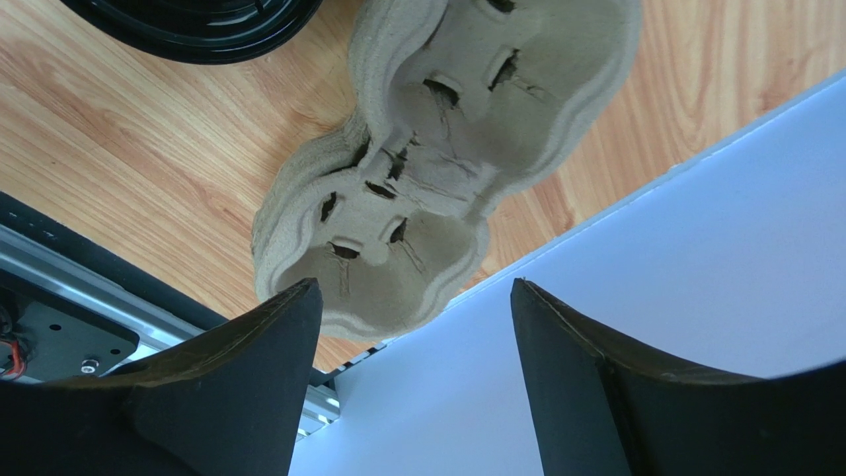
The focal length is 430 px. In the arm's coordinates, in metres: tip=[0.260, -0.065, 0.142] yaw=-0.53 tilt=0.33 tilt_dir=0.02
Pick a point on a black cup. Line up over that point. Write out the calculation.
Black cup: at (199, 25)
Going straight down, the gripper lands at: (353, 122)
Offset right in the picture ≈ -0.053 m
Offset up in the picture ≈ 0.074 m
Picture right, in the arm's axes = (cos(yaw), sin(yaw)) = (cos(-0.53), sin(-0.53)) = (0.863, -0.506)
Picture up, in the arm's axes = (-sin(yaw), cos(yaw)) = (0.506, 0.863)
Move = offset right · picture right + offset up · picture up = -0.053 · (0.863, -0.506) + 0.074 · (0.506, 0.863) = (-0.008, 0.091) m
New position = tip + move = (0.260, -0.065) + (-0.008, 0.091) = (0.252, 0.026) m
Distance to move = √((-0.008)² + 0.091²) = 0.091 m
Lined up to begin with (within 0.02 m)? 0.091 ≥ 0.02, so no
